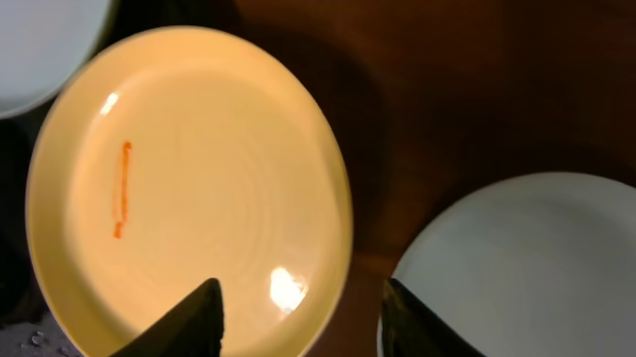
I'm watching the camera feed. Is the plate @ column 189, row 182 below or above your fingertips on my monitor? above
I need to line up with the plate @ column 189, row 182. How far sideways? 6.2cm left
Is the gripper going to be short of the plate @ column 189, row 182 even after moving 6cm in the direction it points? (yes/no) yes
